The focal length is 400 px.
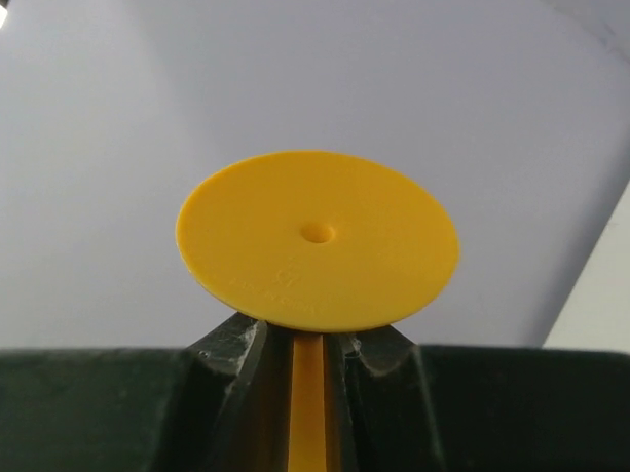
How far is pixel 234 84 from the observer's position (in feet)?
1.900

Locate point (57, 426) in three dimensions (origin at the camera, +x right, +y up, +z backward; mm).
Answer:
(-19, -14, -30)

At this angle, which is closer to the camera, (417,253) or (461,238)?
(417,253)

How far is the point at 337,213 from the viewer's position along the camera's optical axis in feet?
0.372

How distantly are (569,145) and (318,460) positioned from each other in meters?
0.732

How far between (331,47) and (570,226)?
492 mm

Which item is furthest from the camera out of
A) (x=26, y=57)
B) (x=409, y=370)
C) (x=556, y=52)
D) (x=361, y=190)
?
(x=556, y=52)

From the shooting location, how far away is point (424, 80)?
614 millimetres

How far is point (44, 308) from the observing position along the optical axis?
1.910 feet

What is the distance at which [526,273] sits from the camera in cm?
66.9

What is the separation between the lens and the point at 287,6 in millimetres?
577

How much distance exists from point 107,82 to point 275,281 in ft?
1.930

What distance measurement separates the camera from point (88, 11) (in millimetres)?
550

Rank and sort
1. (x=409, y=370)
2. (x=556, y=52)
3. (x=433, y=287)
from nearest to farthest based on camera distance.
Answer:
1. (x=409, y=370)
2. (x=433, y=287)
3. (x=556, y=52)

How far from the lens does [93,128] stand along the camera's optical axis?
564mm

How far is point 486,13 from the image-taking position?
619mm

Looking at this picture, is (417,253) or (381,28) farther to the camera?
(381,28)

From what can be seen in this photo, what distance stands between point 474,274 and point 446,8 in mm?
418

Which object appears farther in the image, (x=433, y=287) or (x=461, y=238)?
(x=461, y=238)

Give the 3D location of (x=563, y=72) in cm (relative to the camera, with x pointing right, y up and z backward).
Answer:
(40.5, 26.7, -64.7)

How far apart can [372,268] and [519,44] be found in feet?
2.262

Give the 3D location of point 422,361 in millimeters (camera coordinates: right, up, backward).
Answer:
(9, -10, -33)

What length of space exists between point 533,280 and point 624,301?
134mm
